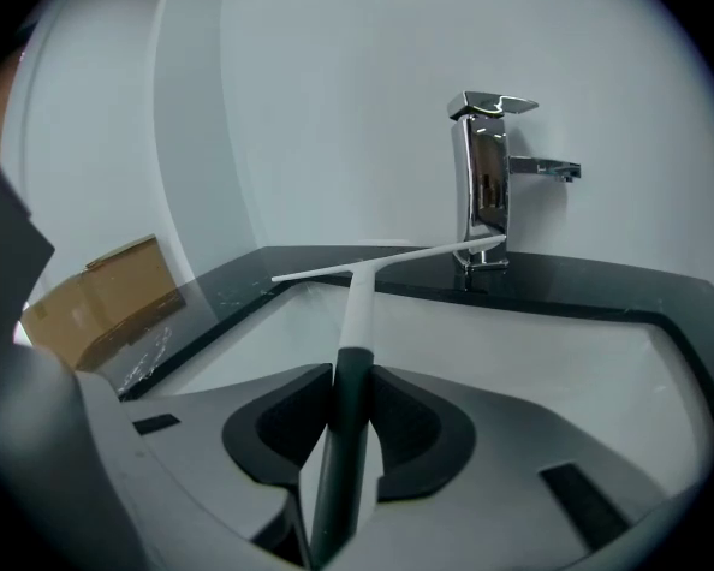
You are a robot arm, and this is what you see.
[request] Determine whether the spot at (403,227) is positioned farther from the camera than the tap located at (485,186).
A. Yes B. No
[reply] A
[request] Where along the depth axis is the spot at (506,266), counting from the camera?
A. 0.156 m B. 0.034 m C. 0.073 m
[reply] A
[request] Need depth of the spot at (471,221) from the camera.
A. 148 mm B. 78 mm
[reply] A
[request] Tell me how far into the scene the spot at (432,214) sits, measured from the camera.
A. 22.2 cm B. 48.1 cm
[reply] A
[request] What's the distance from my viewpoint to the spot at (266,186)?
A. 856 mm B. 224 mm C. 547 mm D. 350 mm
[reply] D
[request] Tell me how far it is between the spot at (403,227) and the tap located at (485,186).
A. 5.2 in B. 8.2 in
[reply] A
